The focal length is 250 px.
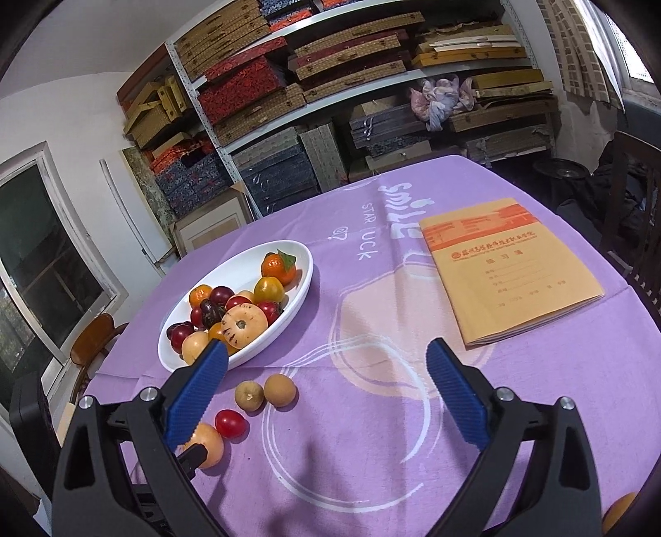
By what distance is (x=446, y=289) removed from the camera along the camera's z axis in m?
0.22

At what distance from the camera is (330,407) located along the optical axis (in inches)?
7.05

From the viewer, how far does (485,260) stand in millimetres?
226

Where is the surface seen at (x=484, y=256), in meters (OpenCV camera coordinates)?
(0.166, -0.016, 0.229)

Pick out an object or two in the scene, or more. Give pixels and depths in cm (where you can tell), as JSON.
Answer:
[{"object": "wooden chair", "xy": [93, 343]}, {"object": "white oval plate", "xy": [304, 281]}, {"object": "orange exercise book", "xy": [508, 277], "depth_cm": 19.2}, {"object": "small red tomato", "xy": [230, 422], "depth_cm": 17.3}, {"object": "large orange fruit", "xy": [209, 444], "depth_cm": 15.2}]

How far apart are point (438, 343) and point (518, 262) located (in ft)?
0.58

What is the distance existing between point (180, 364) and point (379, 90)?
4.684 ft

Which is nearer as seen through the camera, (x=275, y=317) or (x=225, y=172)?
(x=275, y=317)

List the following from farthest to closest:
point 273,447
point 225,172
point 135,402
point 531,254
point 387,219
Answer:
point 225,172
point 387,219
point 531,254
point 273,447
point 135,402

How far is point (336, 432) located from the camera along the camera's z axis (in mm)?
160

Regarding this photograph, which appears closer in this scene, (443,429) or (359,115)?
(443,429)

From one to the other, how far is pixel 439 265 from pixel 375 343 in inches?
4.38

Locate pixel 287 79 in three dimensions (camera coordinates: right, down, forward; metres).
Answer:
(-0.205, -1.025, 1.052)

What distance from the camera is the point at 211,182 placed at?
1.41 meters

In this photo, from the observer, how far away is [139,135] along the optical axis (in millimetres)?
1195

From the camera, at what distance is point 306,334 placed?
10.25 inches

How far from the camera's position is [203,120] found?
1.12 meters

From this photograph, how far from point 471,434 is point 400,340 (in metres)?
0.14
